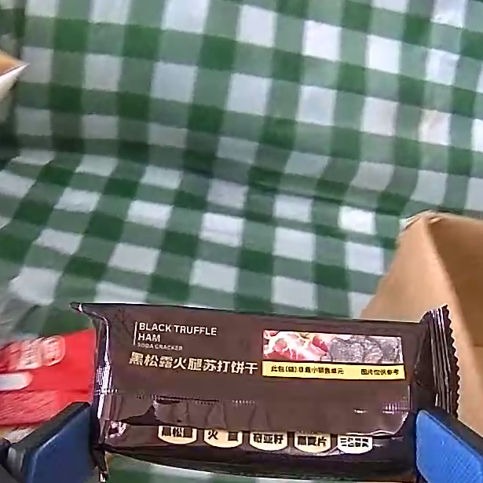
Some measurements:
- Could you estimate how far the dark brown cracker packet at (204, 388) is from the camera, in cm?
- Close to 13.6cm.
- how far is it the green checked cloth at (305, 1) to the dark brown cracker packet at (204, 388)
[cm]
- The distance is about 41.7cm.
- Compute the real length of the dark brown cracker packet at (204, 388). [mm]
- Looks like 86mm.
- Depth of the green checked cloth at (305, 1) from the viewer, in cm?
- 45.9cm.
